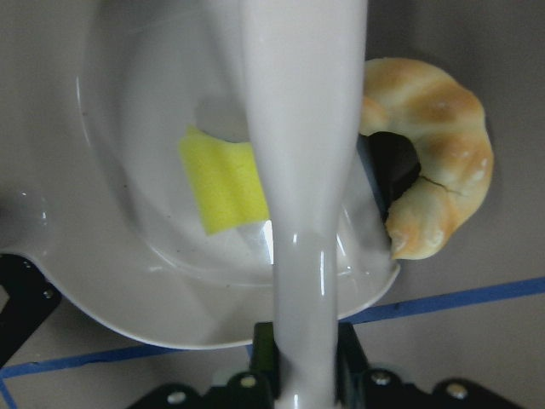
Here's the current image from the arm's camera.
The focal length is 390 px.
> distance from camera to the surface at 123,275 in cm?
Around 22.3 cm.
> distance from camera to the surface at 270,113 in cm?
Around 12.0 cm.
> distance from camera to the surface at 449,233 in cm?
Around 19.6 cm.
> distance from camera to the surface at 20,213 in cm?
Around 19.6 cm.
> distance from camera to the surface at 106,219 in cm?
Around 22.7 cm.
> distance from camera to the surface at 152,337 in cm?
Around 21.3 cm.
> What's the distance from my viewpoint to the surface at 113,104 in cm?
Around 22.0 cm.
